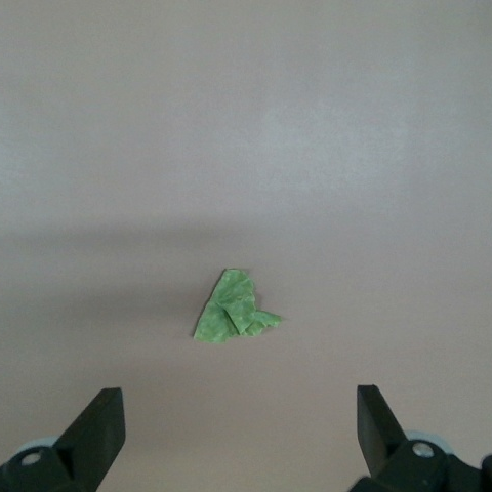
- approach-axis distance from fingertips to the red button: Not visible.
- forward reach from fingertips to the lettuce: 0.391 m.
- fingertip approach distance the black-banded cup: Not in frame.
